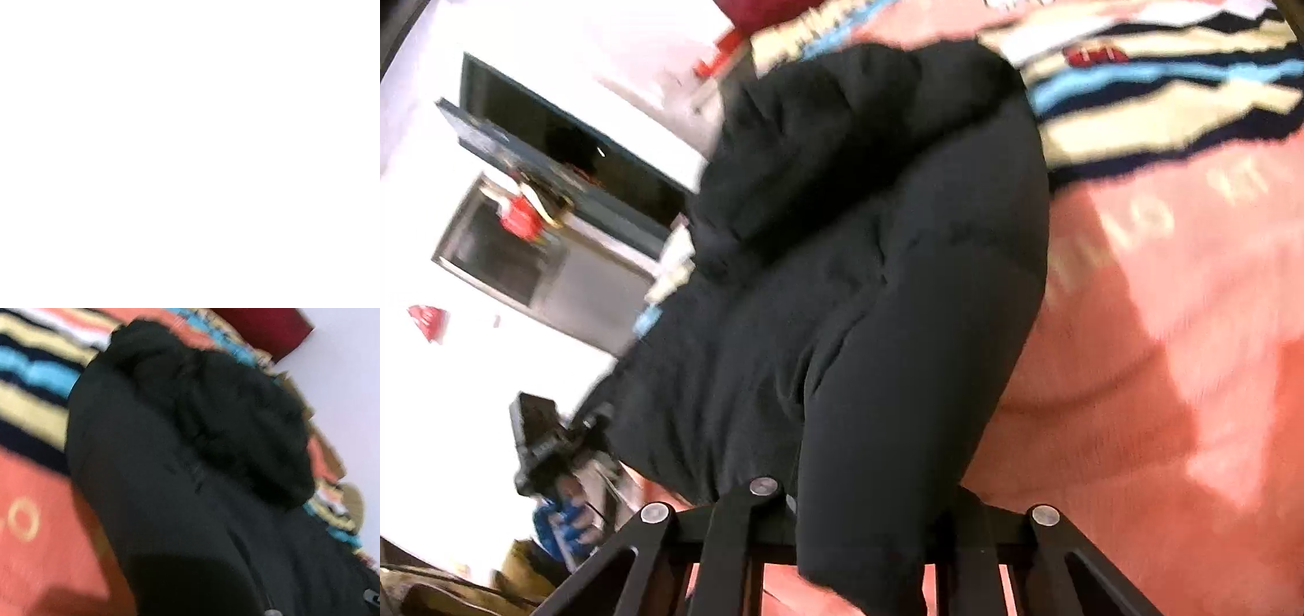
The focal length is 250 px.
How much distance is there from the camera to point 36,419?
20.6cm

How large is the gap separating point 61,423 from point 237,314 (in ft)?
5.525

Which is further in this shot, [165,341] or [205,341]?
[205,341]

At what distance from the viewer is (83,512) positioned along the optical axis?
18.0cm

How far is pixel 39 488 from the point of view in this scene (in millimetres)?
170

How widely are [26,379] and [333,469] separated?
4.085 feet

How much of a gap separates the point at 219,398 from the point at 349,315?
6.527 ft

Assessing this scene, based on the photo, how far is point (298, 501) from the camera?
13.01 inches

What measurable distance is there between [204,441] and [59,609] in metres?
0.230

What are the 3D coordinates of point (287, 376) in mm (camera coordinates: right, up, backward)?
(711, 671, -1714)

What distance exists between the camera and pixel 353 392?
1189 millimetres

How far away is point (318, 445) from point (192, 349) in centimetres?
107.9

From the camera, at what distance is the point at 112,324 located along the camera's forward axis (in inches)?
17.75

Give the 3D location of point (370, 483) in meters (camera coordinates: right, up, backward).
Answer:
(0.810, -0.068, -0.914)

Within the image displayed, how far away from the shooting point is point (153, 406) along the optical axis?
0.305 meters

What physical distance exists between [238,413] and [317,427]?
47.83 inches

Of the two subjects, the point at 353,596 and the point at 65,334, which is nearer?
the point at 353,596

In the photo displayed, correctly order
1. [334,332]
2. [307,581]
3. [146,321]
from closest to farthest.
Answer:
[307,581] → [146,321] → [334,332]

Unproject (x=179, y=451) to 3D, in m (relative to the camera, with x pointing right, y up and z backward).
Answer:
(-0.011, 0.011, -0.266)

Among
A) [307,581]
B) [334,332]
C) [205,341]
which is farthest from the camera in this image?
[334,332]

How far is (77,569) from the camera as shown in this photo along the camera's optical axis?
15.1 cm

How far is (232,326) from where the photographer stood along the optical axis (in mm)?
1570

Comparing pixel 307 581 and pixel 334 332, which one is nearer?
pixel 307 581
